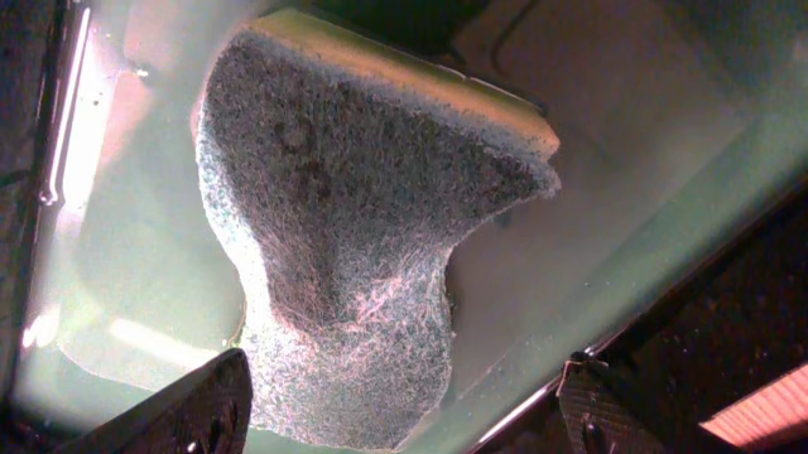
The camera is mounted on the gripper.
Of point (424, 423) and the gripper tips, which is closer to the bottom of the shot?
point (424, 423)
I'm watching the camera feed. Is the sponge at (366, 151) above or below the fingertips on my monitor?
above
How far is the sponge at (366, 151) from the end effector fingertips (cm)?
roughly 5.2 cm
